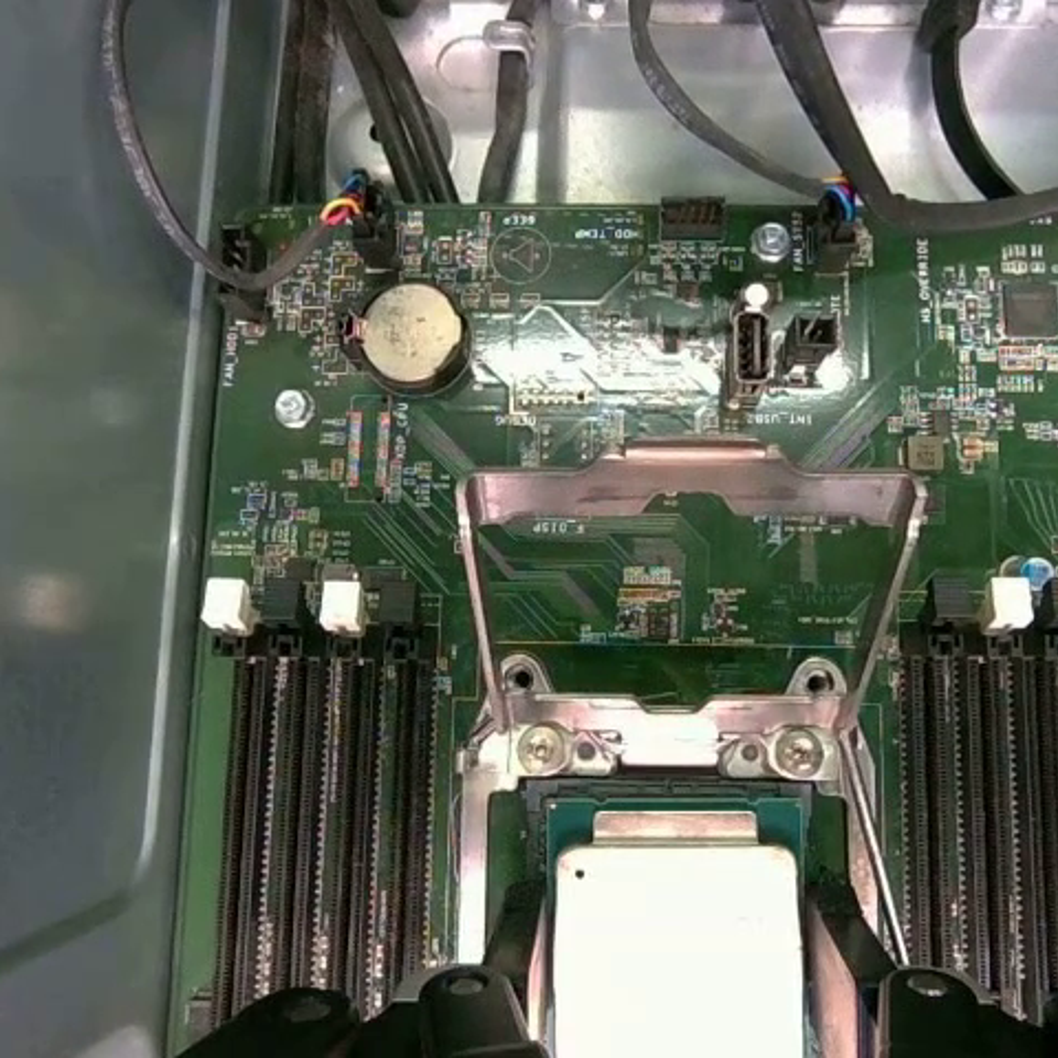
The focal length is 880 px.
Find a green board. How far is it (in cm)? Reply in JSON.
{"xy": [986, 342], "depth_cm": 17.2}
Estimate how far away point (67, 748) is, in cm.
13.3
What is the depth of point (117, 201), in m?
0.144
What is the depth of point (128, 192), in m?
0.148
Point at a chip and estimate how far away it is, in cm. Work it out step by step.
Position in the image: (1030, 303)
Edges: (1032, 281), (1032, 338)
Size in pixels = 338 - 281 = 57 px
Real size ≈ 1.2 cm
Distance from the camera = focal length × real size / size in pixels = 880 × 1.2 / 57 = 18.5 cm
